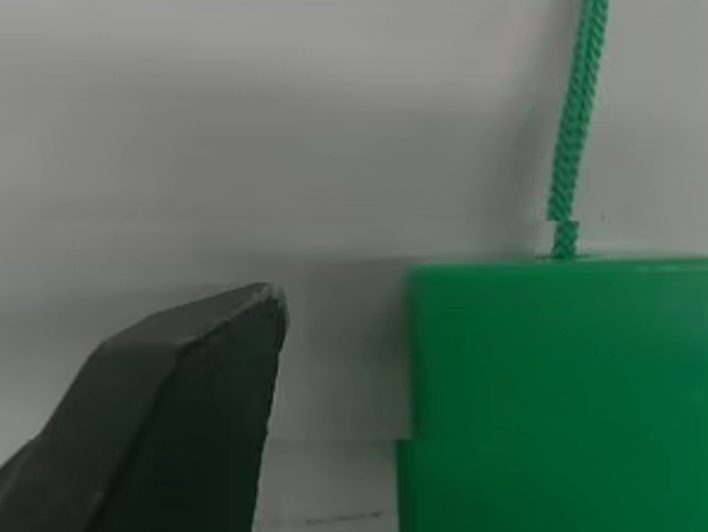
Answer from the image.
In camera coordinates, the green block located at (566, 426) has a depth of 9 cm.
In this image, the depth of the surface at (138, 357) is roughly 8 cm.
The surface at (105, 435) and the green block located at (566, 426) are 4 cm apart.
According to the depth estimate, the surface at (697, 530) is 9 cm from the camera.
